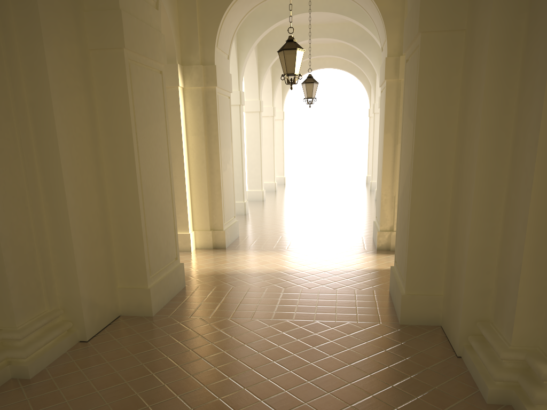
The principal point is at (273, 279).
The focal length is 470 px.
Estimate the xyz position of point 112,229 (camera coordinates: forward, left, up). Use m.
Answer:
(6.57, 2.26, 0.70)

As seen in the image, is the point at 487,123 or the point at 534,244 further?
the point at 487,123

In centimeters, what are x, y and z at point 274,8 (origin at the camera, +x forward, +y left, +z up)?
(1424, -4, 825)

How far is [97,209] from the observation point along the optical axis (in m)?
6.18

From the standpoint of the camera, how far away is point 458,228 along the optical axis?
5.44 meters

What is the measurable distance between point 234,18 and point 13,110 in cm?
692

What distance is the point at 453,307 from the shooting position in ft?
18.4

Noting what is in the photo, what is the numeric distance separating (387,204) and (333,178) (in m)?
21.1

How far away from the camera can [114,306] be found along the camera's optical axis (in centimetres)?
668

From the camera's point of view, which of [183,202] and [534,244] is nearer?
[534,244]

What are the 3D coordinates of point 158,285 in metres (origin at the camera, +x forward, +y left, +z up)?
(7.00, 1.72, -0.09)

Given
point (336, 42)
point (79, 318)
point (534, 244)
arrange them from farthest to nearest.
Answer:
point (336, 42) > point (79, 318) > point (534, 244)

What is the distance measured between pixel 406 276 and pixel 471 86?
2.37m

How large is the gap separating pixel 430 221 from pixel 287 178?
2598 centimetres

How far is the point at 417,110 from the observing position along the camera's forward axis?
18.3ft

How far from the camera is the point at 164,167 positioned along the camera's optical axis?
286 inches

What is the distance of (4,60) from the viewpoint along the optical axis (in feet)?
16.1

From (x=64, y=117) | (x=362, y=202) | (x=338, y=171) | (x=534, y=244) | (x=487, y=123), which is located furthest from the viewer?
(x=338, y=171)

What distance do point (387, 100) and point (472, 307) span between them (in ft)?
20.0

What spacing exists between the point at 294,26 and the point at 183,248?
11.6 meters

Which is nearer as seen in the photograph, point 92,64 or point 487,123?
point 487,123

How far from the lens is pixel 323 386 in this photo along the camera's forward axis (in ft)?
15.7

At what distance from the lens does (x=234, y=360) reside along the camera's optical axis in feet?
17.7
